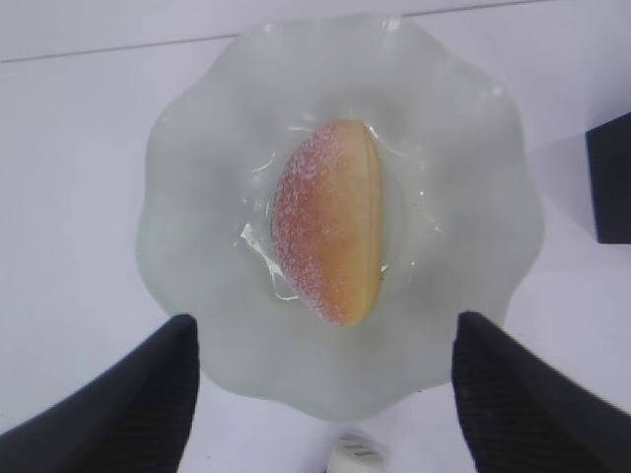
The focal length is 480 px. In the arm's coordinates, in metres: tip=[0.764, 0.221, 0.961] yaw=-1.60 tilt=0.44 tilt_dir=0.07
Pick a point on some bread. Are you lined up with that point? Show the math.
Bread: pixel (330, 235)
Going straight down, the gripper lands at: (333, 296)
Error right in the picture ≈ -0.002 m
Error up in the picture ≈ 0.033 m
Picture right, in the arm's axes = (cos(yaw), sin(yaw)) = (cos(-1.60), sin(-1.60)) = (-0.029, -1.000)
Picture up, in the arm's axes = (-sin(yaw), cos(yaw)) = (1.000, -0.029)
Move = error right * picture right + error up * picture up = -0.002 * (-0.029, -1.000) + 0.033 * (1.000, -0.029) = (0.033, 0.001) m
Goal = tip + move = (0.764, 0.221) + (0.033, 0.001) = (0.797, 0.222) m
Length of the move = sqrt(0.033^2 + 0.001^2) = 0.033 m
Lined up (within 0.02 m)? 0.033 >= 0.02, so no
